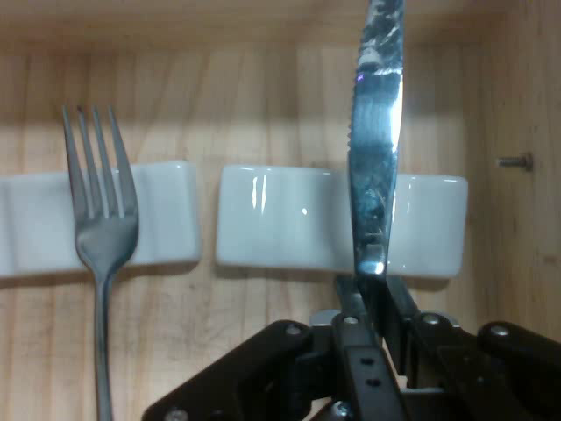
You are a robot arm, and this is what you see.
lens-to-fork at x=101, y=228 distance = 23 cm
distance from the fork at x=101, y=228 to point x=408, y=115 = 15 cm
closer to viewer point x=37, y=112 vs point x=416, y=328 = point x=416, y=328
lens-to-point x=372, y=44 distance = 17 cm
point x=37, y=112 to point x=530, y=118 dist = 22 cm
nearest to cam (point x=531, y=58|point x=291, y=403) = point x=291, y=403
point x=408, y=115 camera distance = 26 cm
